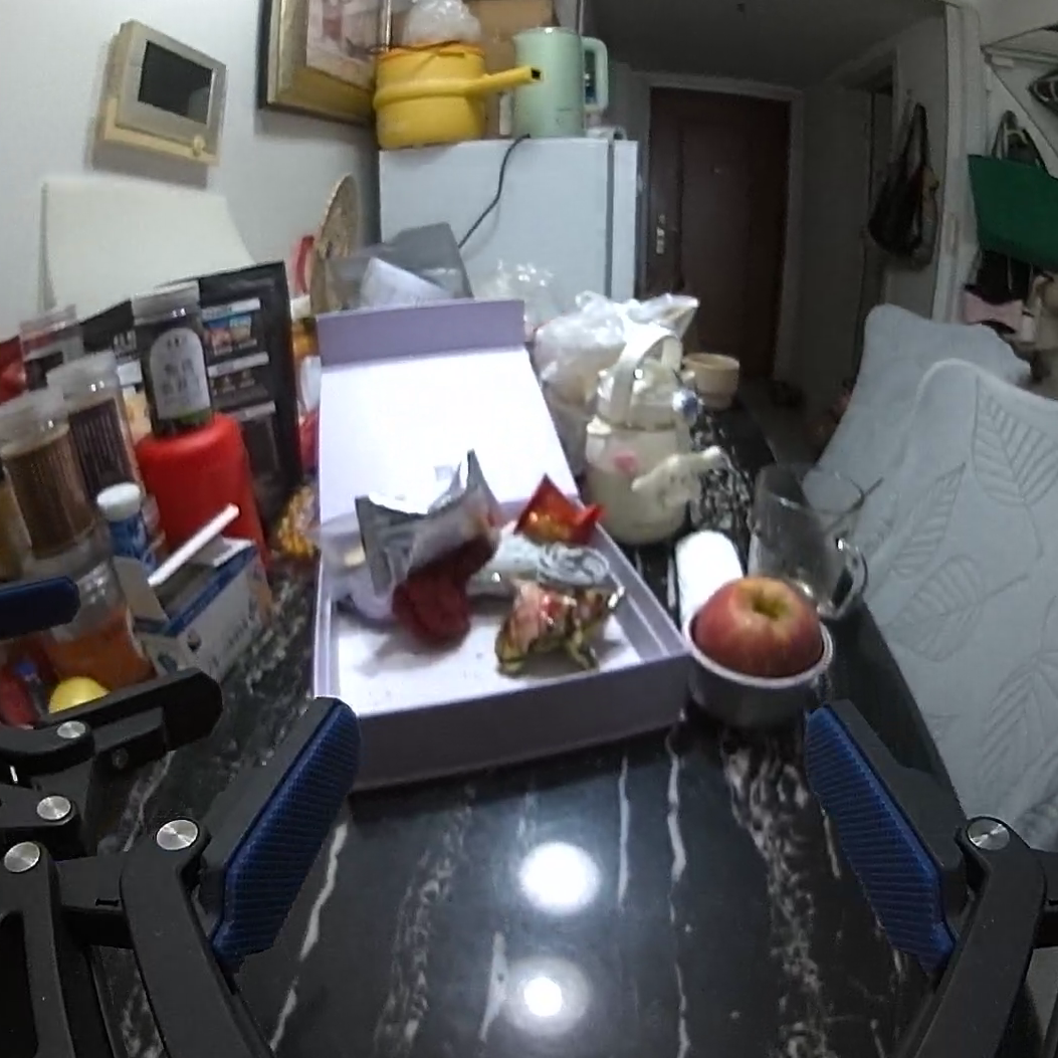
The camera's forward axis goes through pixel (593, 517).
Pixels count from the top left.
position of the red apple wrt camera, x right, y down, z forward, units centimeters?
(9.9, 5.5, 34.5)
